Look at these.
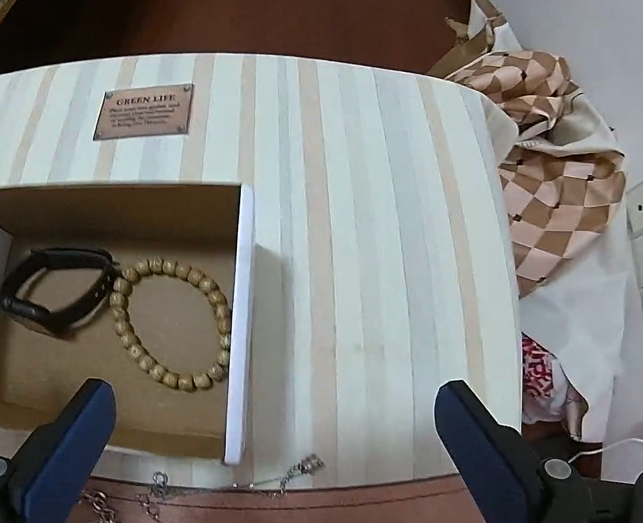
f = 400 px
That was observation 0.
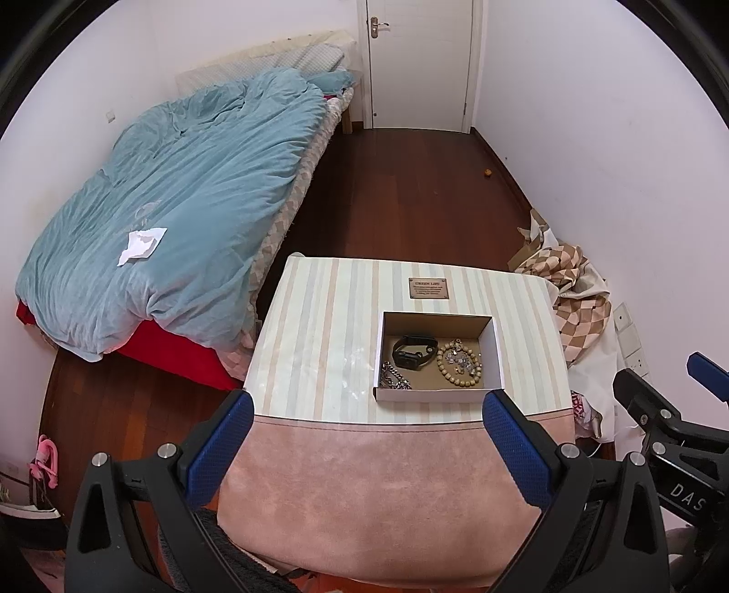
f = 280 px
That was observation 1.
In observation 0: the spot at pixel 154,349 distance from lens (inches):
8
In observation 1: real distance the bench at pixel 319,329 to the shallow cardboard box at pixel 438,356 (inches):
8
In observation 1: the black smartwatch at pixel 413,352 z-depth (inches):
18
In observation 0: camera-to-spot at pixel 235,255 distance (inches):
9
